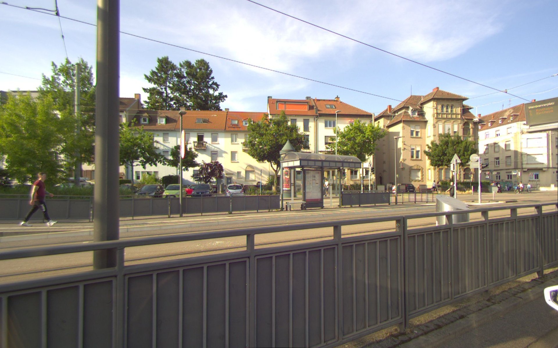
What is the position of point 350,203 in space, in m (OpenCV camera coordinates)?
(4.37, 1.66, 18.08)

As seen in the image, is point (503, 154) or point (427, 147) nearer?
point (427, 147)

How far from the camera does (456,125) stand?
50557 millimetres

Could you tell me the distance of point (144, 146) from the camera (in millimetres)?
24236

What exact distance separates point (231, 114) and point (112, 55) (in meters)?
51.6

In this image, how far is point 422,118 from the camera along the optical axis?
171 ft

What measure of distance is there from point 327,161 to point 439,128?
44.0 meters

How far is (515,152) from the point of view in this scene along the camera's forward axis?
62.2 meters

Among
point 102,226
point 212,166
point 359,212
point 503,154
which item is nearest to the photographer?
point 102,226

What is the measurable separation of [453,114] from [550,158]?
2839 cm

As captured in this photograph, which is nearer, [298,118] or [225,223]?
[225,223]

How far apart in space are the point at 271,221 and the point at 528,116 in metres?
8.67

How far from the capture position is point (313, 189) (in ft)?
54.8

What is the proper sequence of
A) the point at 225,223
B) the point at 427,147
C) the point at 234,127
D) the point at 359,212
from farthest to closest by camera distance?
the point at 427,147 → the point at 234,127 → the point at 359,212 → the point at 225,223

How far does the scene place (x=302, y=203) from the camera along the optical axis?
1594 cm

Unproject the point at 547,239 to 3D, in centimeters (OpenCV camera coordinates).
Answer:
(387, 89, 416)

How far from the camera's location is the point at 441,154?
4217cm

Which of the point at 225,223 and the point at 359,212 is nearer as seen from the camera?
the point at 225,223

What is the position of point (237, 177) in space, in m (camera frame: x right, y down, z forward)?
(-7.45, 0.28, 48.19)

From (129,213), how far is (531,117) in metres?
14.0

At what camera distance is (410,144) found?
51699mm

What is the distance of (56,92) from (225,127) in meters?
22.3

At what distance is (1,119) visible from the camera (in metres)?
19.3
